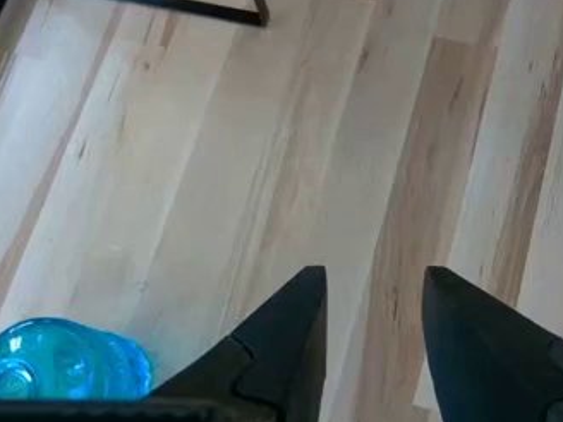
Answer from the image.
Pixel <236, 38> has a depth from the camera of 39 centimeters.
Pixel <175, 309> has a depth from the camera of 35 centimeters.
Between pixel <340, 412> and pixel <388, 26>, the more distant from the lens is pixel <388, 26>.
